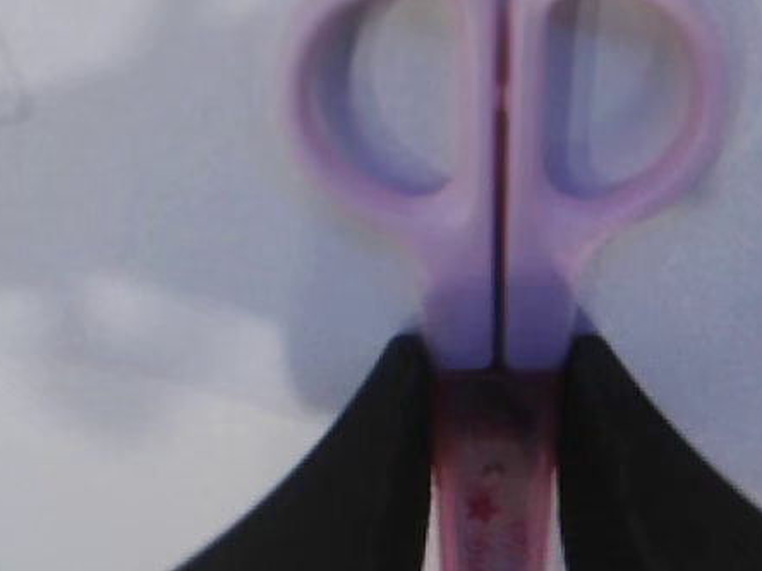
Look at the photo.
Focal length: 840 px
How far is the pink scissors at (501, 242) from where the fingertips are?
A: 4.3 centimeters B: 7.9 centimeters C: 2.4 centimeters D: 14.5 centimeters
C
